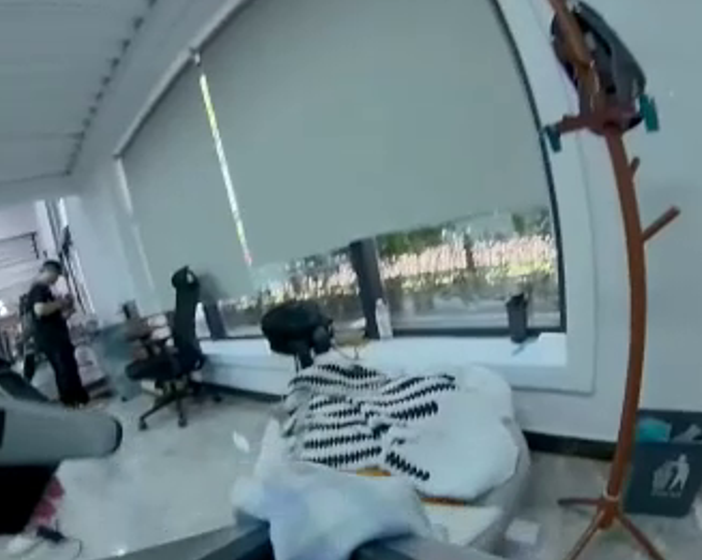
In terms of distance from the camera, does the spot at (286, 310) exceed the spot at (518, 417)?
yes
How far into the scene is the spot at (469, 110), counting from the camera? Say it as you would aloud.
one hundred twenty-five centimetres
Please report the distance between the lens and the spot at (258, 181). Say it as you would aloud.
one hundred ninety-six centimetres
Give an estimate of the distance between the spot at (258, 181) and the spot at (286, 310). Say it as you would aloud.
eighty-three centimetres
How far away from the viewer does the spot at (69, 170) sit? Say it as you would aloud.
three hundred twenty-six centimetres
